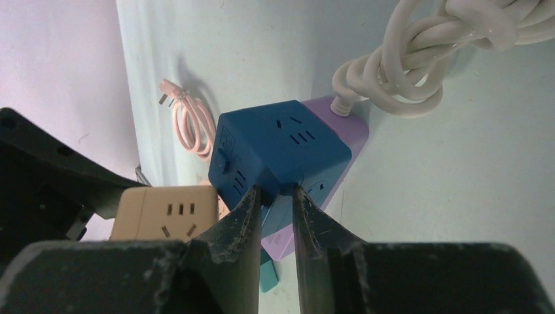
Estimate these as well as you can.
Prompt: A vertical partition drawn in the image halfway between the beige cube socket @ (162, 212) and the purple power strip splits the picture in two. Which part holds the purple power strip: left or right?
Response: Right

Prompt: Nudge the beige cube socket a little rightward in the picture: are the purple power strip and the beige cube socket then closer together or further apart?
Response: Closer together

